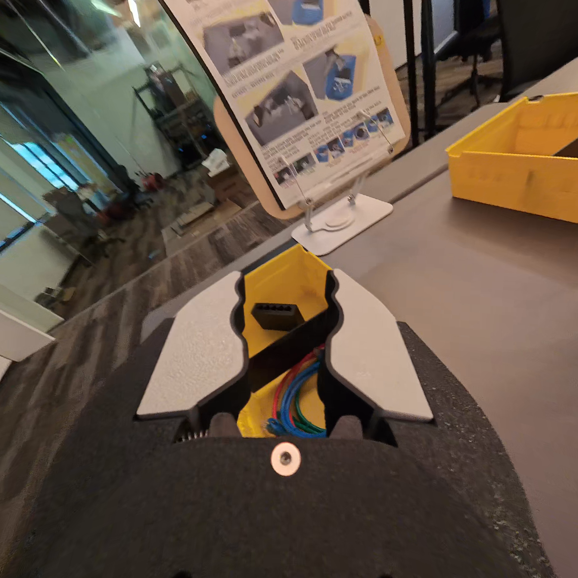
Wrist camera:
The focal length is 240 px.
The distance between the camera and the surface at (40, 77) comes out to 15.4 feet.
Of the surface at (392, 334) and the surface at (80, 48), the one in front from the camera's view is the surface at (392, 334).
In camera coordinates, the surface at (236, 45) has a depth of 1.3 feet.
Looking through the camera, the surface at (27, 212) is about 13.2 feet away.
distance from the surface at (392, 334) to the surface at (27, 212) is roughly 19.8 feet
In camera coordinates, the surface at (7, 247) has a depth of 10.5 feet.
